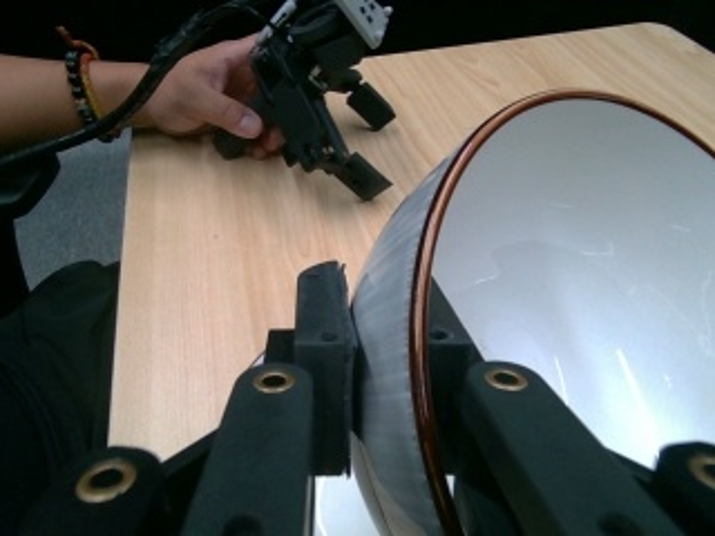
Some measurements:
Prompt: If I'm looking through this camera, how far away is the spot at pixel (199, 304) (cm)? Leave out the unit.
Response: 30.1

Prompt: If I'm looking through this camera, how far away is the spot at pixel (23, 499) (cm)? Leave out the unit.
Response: 24.6

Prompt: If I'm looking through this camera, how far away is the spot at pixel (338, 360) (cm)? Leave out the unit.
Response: 7.8

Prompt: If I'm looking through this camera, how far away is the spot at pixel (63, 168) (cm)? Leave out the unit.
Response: 138.0

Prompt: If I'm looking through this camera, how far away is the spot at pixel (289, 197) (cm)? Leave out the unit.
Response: 37.0

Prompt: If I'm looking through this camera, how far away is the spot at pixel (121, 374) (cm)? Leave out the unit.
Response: 26.7

